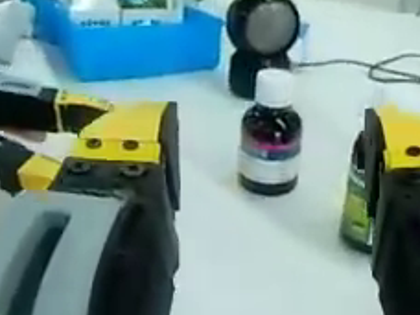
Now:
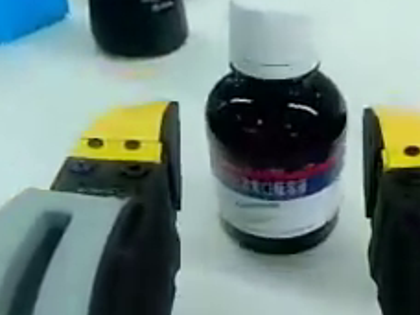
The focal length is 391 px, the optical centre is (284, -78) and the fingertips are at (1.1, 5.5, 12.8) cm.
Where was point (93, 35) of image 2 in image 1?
[228, 83]
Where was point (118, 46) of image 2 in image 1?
[243, 93]
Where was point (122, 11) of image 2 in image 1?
[248, 72]
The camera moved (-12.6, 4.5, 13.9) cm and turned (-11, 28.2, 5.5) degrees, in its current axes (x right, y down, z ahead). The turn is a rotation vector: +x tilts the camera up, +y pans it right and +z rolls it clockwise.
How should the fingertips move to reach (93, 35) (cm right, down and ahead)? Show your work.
Match in image 1: (228, 83)
Lens distortion: too large to triangulate
Depth ≈ 30.2 cm
Right of the camera ≈ -16.7 cm
Down from the camera ≈ 9.9 cm
From the fingertips = (right, down, depth) - fingertips = (-16.7, 9.9, 30.2) - (1.1, 5.5, 12.8) = (-17.8, 4.4, 17.4) cm
Between the fingers? no
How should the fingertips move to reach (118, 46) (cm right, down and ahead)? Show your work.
Match in image 1: (243, 93)
Lens distortion: too large to triangulate
Depth ≈ 26.6 cm
Right of the camera ≈ -12.5 cm
Down from the camera ≈ 9.4 cm
From the fingertips = (right, down, depth) - fingertips = (-12.5, 9.4, 26.6) - (1.1, 5.5, 12.8) = (-13.6, 3.9, 13.8) cm
Between the fingers? no
